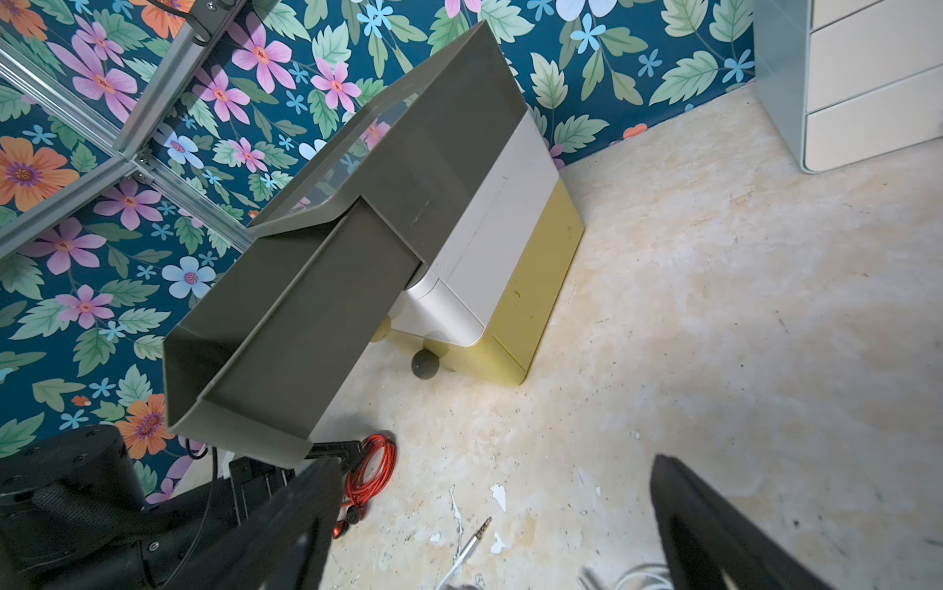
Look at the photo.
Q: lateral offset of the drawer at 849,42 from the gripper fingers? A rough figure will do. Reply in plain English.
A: The arm's lateral step to align the jaws with the drawer at 849,42 is 23 centimeters right.
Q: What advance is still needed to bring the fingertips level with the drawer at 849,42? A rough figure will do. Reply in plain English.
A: Measured along the approach axis, the fingertips are short of the drawer at 849,42 by 19 centimeters.
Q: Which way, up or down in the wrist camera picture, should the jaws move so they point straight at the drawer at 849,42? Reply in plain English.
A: To aim directly at the drawer at 849,42, the end effector must shift, in its own camera frame, up.
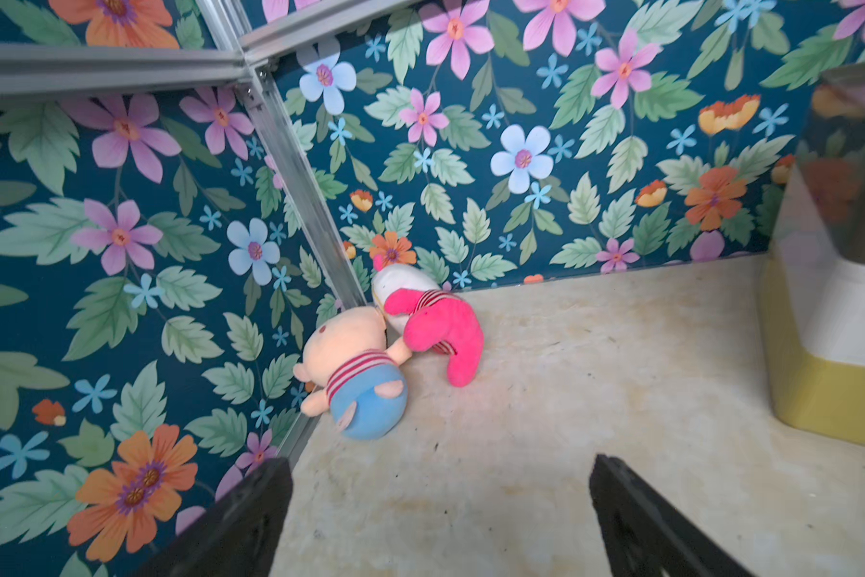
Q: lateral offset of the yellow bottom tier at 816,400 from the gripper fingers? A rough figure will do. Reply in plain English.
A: The arm's lateral step to align the jaws with the yellow bottom tier at 816,400 is 28 centimeters right.
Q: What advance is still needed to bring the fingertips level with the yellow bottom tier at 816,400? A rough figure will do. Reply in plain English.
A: Measured along the approach axis, the fingertips are short of the yellow bottom tier at 816,400 by 12 centimeters.
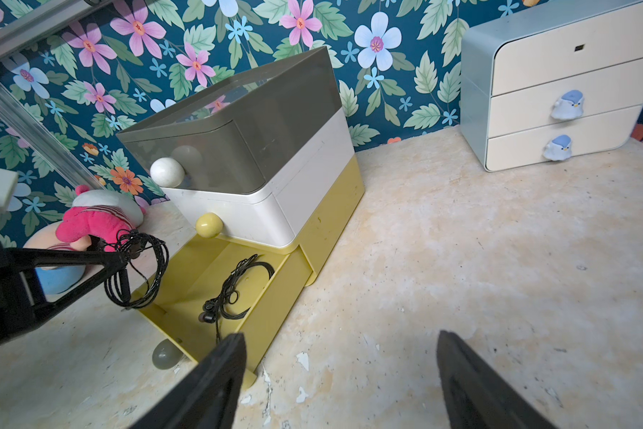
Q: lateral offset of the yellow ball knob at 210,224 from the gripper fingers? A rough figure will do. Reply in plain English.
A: The arm's lateral step to align the jaws with the yellow ball knob at 210,224 is 15 centimeters left.
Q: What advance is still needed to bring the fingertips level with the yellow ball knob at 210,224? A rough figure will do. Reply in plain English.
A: Measured along the approach axis, the fingertips are short of the yellow ball knob at 210,224 by 18 centimeters.
